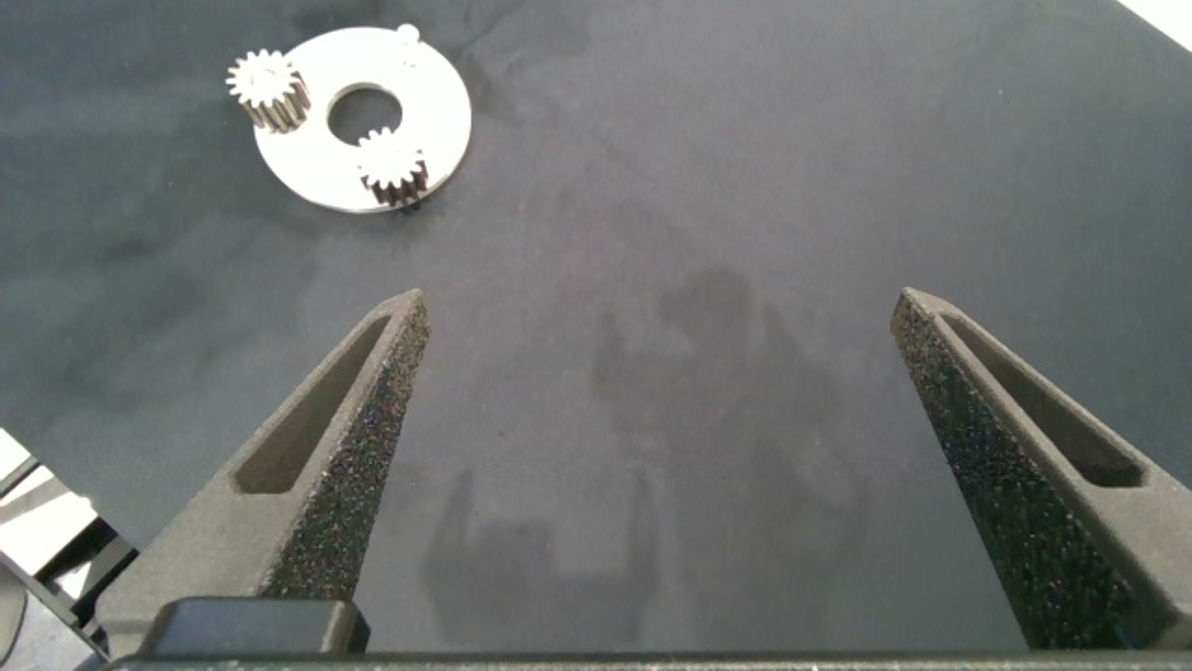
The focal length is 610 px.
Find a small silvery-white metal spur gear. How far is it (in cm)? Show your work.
Location: (267, 82)
Edges: (245, 111), (296, 71)
Size in the image = √((296 − 245)² + (111 − 71)²) = 65 px
Physical size ≈ 4.0 cm
Depth = focal length × physical size / size in the image = 610 × 4.0 / 65 = 37.5 cm
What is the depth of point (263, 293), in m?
0.371
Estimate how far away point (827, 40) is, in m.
0.476
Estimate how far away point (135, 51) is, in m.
0.405
